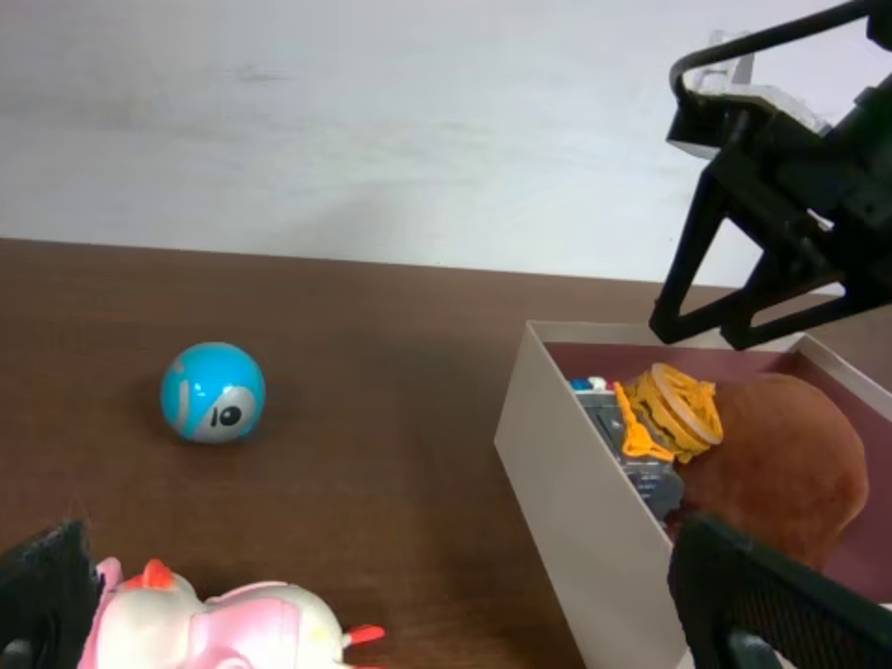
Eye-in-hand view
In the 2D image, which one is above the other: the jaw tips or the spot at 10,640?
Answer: the jaw tips
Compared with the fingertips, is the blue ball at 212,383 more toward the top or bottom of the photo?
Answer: top
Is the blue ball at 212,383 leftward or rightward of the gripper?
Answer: left
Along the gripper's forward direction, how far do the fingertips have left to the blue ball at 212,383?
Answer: 21.6 cm
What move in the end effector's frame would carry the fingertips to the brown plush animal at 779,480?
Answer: right: 19.7 cm, down: 12.6 cm and forward: 16.9 cm
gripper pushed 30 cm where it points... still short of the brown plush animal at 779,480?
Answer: no
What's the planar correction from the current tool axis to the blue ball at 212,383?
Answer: left: 9.8 cm and down: 9.7 cm
